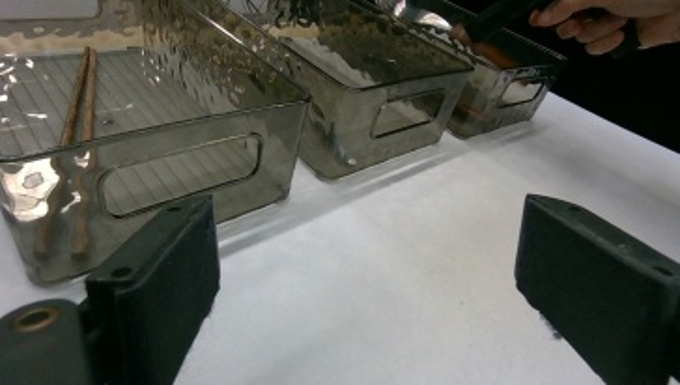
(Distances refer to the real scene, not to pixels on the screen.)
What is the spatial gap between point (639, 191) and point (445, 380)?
33.8cm

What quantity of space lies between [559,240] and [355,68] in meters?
0.400

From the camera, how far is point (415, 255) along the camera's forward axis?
0.863 feet

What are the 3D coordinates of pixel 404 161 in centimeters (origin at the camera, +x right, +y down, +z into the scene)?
(5.5, -2.7, 35.0)

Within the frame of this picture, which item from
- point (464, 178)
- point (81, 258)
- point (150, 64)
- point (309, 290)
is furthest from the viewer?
point (150, 64)

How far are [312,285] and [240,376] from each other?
0.064 meters

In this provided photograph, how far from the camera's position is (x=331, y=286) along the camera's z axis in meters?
0.228

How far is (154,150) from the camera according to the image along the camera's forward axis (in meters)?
0.182

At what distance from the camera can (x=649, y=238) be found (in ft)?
1.128

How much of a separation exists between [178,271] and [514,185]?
0.340 metres

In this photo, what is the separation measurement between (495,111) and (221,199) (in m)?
0.299

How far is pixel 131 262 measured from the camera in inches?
2.71

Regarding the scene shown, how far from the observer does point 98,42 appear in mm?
372

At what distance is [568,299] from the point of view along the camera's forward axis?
8.3 cm

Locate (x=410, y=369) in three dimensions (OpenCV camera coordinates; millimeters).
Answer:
(34, 87, 199)

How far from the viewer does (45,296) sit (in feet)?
0.606

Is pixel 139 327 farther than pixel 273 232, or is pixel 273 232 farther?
pixel 273 232

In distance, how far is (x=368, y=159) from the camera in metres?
0.318

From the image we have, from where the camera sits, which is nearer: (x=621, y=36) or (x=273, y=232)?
(x=273, y=232)

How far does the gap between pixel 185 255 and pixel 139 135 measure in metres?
0.112

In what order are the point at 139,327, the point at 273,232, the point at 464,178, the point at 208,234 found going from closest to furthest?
the point at 139,327, the point at 208,234, the point at 273,232, the point at 464,178

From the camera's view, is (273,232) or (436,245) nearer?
(273,232)

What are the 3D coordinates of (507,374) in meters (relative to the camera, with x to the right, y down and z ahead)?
(0.086, 0.094, 0.209)
